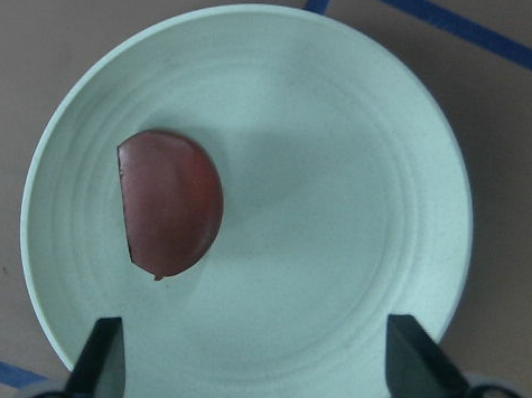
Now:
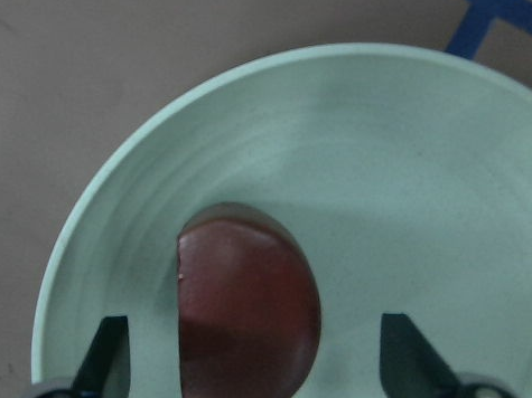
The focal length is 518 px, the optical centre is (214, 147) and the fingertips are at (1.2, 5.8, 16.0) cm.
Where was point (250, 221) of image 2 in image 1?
[168, 133]
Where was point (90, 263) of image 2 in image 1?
[58, 180]
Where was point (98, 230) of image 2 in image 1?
[61, 154]
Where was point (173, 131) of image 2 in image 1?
[110, 77]
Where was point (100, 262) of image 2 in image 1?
[65, 179]
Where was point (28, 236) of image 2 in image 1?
[11, 168]
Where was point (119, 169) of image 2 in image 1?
[72, 106]
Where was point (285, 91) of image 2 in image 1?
[188, 44]
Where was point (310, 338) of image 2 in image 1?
[217, 210]
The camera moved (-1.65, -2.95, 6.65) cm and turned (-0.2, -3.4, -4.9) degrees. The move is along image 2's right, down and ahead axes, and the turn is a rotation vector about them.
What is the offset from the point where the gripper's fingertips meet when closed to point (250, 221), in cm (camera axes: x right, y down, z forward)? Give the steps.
Match in image 1: (168, 133)
Lens distortion: small
Without the rotation = (168, 133) rotated by (0.2, 3.4, 4.9) degrees = (200, 129)
Parallax in y = 129 - 221 = -92 px
Pixels from centre = 129 - 147 = -18 px
Depth = (focal length × move down - pixels from centre × move ahead) / parallax = (518 × (-2.95) - (-18) × 6.65) / (-92) = (-1528.1 - (-119.7)) / (-92) = -1408.4 / (-92) = 15.3 cm
Right of the camera = (x - centre x) × depth / focal length = (250 - 214) × 15.3 / 518 = 1.1 cm
Down from the camera = (y - centre y) × depth / focal length = (221 - 147) × 15.3 / 518 = 2.2 cm
From the fingertips = (right, down, depth) - fingertips = (1.1, 2.2, 15.3) - (1.2, 5.8, 16.0) = (-0.1, -3.6, -0.7) cm
Is that point where the fingertips would close? no
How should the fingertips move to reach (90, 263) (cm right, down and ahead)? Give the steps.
Match in image 1: (58, 180)
Lens distortion: small
Without the rotation = (58, 180) rotated by (0.2, 3.4, 4.9) degrees = (89, 166)
Parallax in y = 166 - 263 = -97 px
Pixels from centre = 166 - 147 = 19 px
Depth = (focal length × move down - pixels from centre × move ahead) / parallax = (518 × (-2.95) - 19 × 6.65) / (-97) = (-1528.1 - 126.35) / (-97) = -1654.45 / (-97) = 17.1 cm
Right of the camera = (x - centre x) × depth / focal length = (90 - 214) × 17.1 / 518 = -4.1 cm
Down from the camera = (y - centre y) × depth / focal length = (263 - 147) × 17.1 / 518 = 3.8 cm
From the fingertips = (right, down, depth) - fingertips = (-4.1, 3.8, 17.1) - (1.2, 5.8, 16.0) = (-5.3, -2.0, 1.1) cm
Is that point where the fingertips would close? no
